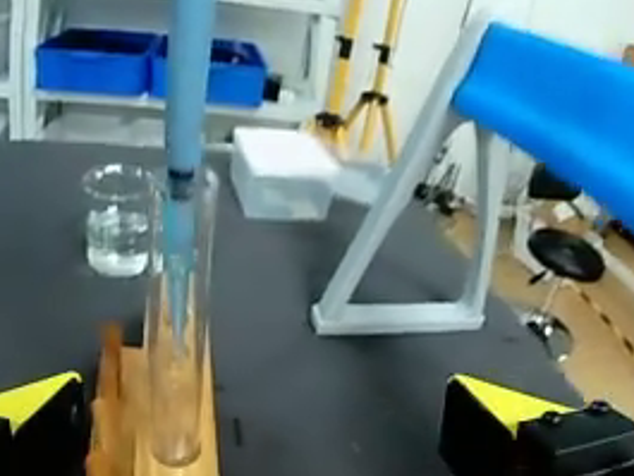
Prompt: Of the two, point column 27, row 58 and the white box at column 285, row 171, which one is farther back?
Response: point column 27, row 58

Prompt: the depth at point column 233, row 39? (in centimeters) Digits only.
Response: 220.6

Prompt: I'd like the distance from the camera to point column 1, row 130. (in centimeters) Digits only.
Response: 171.3

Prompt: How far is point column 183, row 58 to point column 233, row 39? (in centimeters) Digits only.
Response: 229.6

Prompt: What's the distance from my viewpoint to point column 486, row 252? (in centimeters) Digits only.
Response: 42.1

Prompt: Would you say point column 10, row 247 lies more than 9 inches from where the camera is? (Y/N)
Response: Y.

